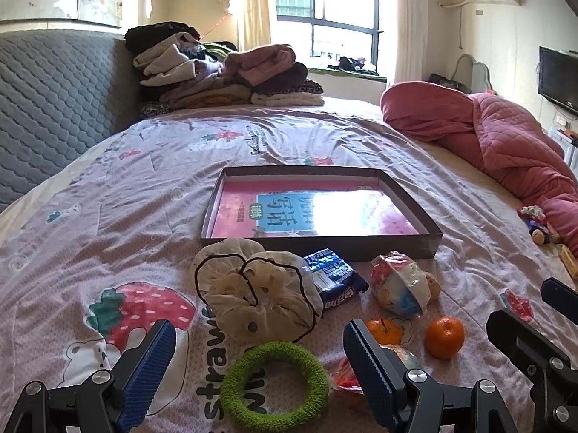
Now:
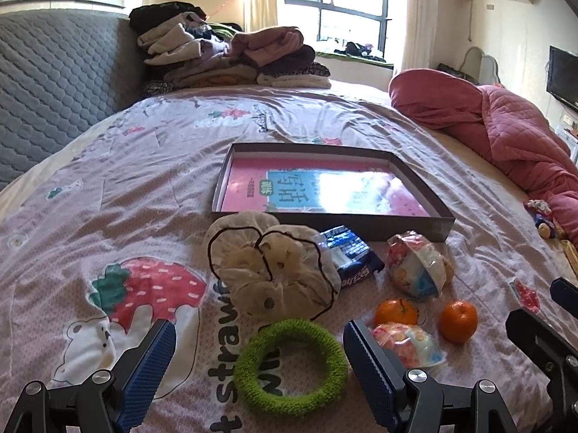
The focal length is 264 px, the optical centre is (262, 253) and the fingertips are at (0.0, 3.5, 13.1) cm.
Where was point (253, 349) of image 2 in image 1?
[237, 370]
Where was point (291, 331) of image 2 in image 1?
[274, 353]
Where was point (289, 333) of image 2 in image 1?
[272, 354]
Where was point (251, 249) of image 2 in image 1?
[237, 275]
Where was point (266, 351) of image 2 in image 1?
[251, 372]
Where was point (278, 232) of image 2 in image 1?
[261, 259]
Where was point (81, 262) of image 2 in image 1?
[79, 286]
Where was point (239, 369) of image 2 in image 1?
[225, 388]
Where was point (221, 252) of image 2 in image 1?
[208, 279]
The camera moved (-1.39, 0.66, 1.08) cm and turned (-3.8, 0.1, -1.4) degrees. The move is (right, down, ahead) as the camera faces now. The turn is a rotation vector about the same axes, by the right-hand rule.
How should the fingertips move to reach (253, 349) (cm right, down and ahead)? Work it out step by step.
Same point in image 1: (237, 370)
Lens distortion: too large to triangulate
Depth ≈ 17.2 cm
Right of the camera ≈ -0.6 cm
Down from the camera ≈ 6.6 cm
Offset = (right, down, depth) - fingertips = (-0.6, 6.6, 17.2) - (0.0, 3.5, 13.1) = (-0.6, 3.1, 4.1) cm
Would the fingertips close on that exact spot? no
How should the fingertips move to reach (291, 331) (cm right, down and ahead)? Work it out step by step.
Same point in image 1: (274, 353)
Lens distortion: small
Without the rotation = (274, 353) rotated by (3.8, -0.1, 1.4) degrees = (271, 334)
Shift in x = 271 - 291 = -20 px
Pixels from centre = 271 - 262 = 9 px
Depth = (focal length × move right - pixels from centre × move ahead) / shift = (264 × (-1.39) - 9 × 1.08) / (-20) = (-366.96 - 9.72) / (-20) = -376.68 / (-20) = 18.8 cm
Right of the camera ≈ 2.1 cm
Down from the camera ≈ 5.8 cm
Offset = (right, down, depth) - fingertips = (2.1, 5.8, 18.8) - (0.0, 3.5, 13.1) = (2.1, 2.3, 5.7) cm
Would the fingertips close on that exact spot? no
